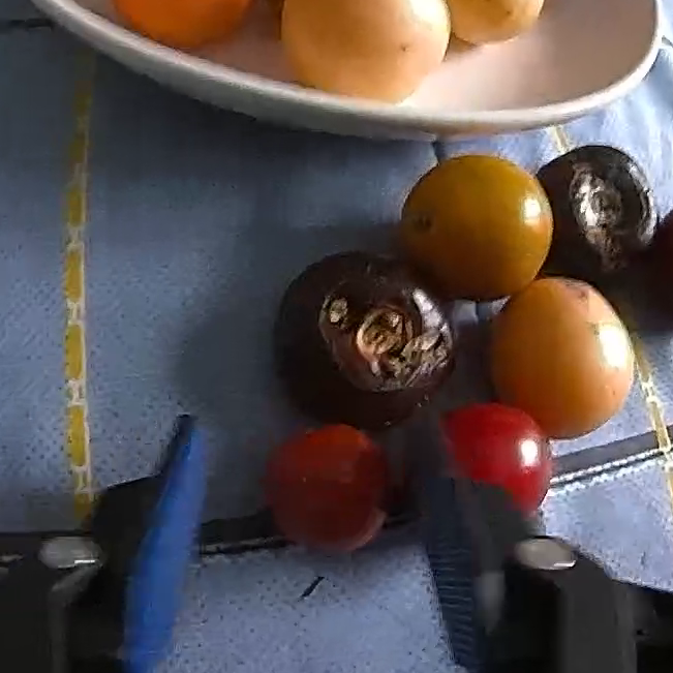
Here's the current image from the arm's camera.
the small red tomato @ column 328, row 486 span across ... 1.0 inches.
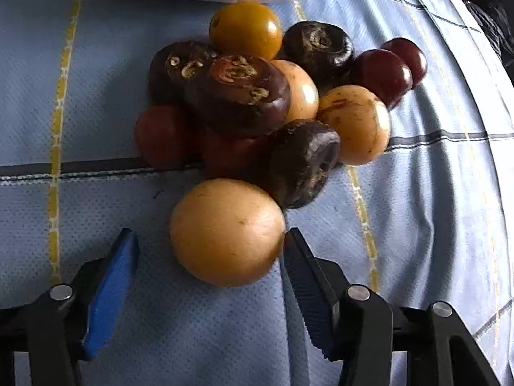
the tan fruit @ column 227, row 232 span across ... 1.7 inches.
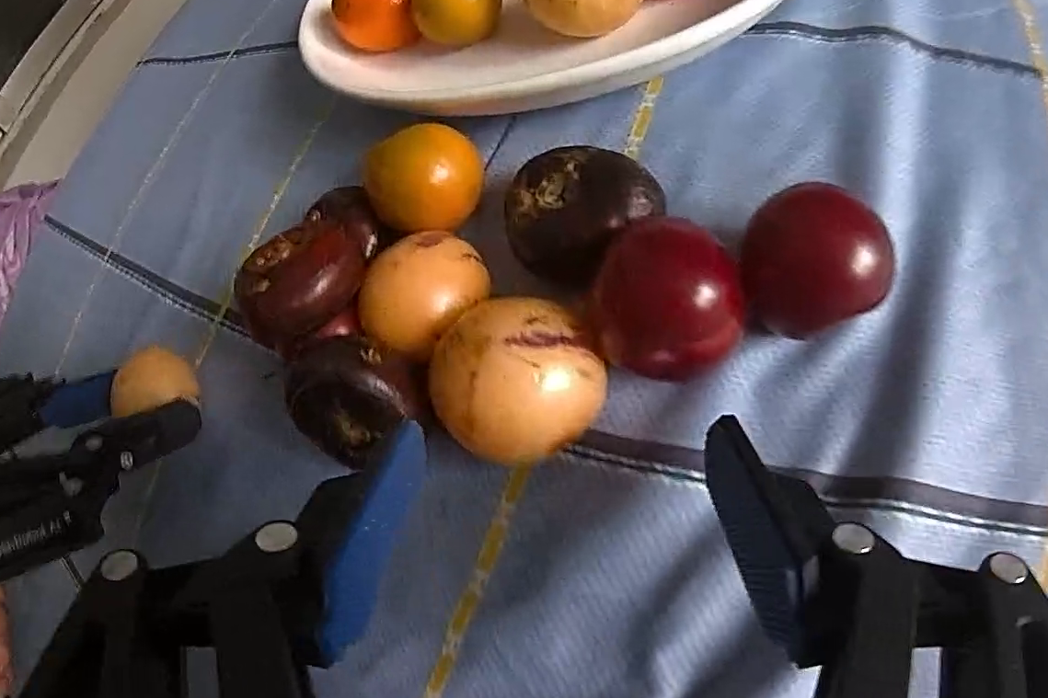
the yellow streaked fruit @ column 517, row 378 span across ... 1.6 inches.
